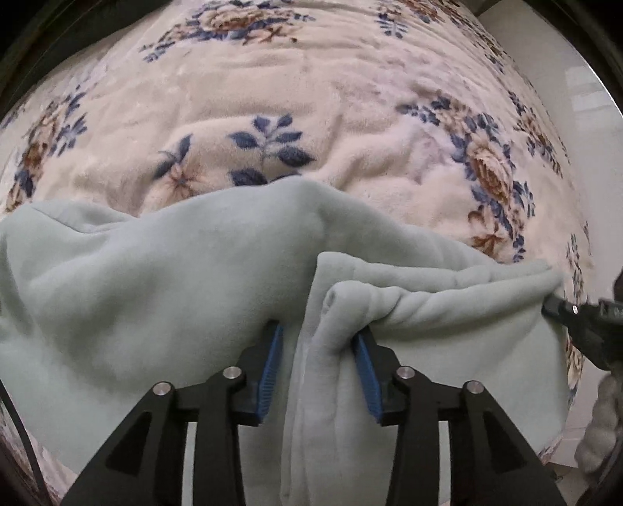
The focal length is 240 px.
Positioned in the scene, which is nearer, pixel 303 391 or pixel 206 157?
pixel 303 391

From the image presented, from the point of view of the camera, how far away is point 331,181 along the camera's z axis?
16.3 centimetres

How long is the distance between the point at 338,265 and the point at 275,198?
4.1cm

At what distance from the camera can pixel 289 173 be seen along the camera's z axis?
0.522 feet

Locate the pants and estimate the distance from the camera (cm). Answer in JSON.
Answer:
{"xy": [156, 296], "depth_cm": 9.4}

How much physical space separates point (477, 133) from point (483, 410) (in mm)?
295

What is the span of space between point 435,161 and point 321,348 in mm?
190

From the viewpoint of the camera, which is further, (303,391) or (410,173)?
(410,173)

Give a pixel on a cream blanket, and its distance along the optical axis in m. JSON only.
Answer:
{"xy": [312, 97], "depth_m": 0.170}

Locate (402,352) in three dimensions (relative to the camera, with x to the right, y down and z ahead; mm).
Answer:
(44, 43, 107)

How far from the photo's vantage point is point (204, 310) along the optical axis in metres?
0.09

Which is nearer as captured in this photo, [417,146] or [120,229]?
[120,229]

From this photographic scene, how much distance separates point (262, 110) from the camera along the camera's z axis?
0.16 metres

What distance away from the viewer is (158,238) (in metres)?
0.10

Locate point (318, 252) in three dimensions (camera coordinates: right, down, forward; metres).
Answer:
(0.002, -0.006, 0.108)

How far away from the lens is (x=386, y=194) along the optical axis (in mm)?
170

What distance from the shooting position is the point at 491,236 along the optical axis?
18.5cm

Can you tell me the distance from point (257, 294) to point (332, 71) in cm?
22.4

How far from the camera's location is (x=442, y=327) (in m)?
0.11
